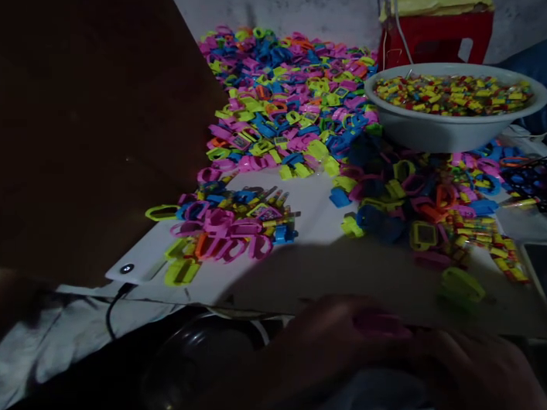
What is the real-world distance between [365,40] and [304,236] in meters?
1.132

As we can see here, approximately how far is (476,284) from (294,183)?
42.6cm

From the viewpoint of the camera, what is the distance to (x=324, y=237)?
45.3 cm

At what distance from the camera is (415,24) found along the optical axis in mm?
505

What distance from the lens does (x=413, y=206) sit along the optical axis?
0.397 metres

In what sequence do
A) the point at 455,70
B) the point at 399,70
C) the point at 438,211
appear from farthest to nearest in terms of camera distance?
the point at 399,70
the point at 455,70
the point at 438,211

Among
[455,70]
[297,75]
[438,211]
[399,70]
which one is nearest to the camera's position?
[438,211]

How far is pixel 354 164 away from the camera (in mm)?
528

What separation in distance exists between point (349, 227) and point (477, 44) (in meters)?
0.748

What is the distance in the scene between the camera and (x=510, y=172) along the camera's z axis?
378 mm

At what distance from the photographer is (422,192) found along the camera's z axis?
1.291 feet

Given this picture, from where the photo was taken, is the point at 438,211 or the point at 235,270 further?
the point at 235,270

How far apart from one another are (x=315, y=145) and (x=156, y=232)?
38.8cm

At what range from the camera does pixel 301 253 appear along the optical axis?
46.1 cm

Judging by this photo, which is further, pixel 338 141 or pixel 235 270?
pixel 338 141

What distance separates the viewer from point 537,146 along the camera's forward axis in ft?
1.387

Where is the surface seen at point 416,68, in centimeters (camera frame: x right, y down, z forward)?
(33.3, -43.5, 47.7)

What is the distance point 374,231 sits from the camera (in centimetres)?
40.9

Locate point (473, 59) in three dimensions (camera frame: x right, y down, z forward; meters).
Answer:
(0.545, -0.539, 0.507)

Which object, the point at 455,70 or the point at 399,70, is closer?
the point at 455,70

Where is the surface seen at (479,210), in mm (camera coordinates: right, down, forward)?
(396, 19, 396)

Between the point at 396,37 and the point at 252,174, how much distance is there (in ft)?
2.048

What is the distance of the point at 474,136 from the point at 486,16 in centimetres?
46.6
